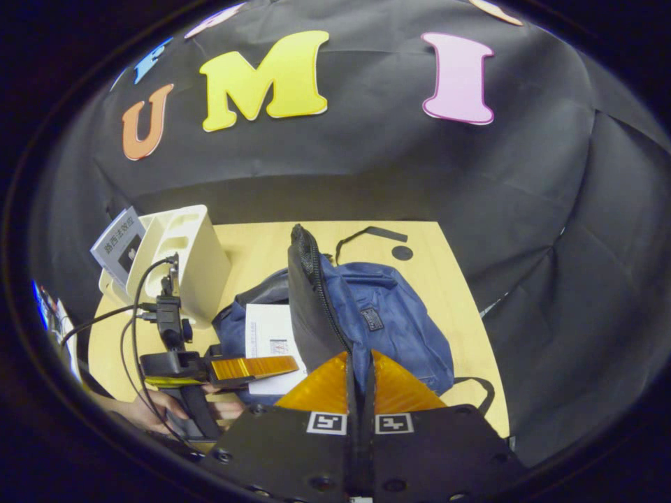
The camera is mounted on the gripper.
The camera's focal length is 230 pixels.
Depth estimate for the point at (358, 134), please. [m] Answer: 0.474m
Depth of the point at (300, 103) from the viewer in m? Answer: 0.434m
Tell me the distance between the point at (365, 316) and the point at (358, 134). [m] Answer: 0.451m
What depth does the camera see the point at (302, 390) at in m? Answer: 0.088m
